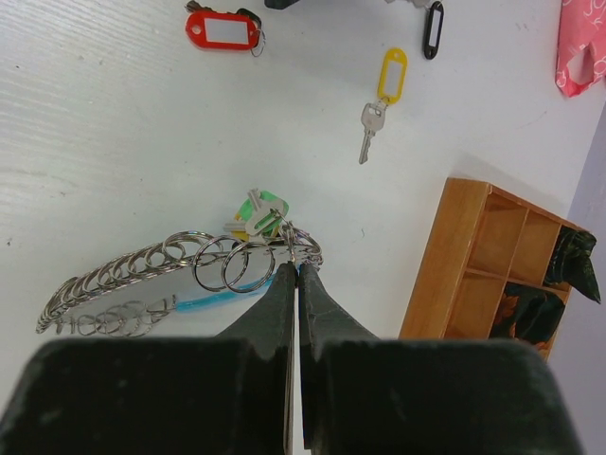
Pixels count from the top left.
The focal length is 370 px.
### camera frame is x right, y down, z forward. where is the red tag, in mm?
[-61, -131, 244]

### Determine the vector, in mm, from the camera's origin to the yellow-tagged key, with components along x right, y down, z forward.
[81, -147, 325]

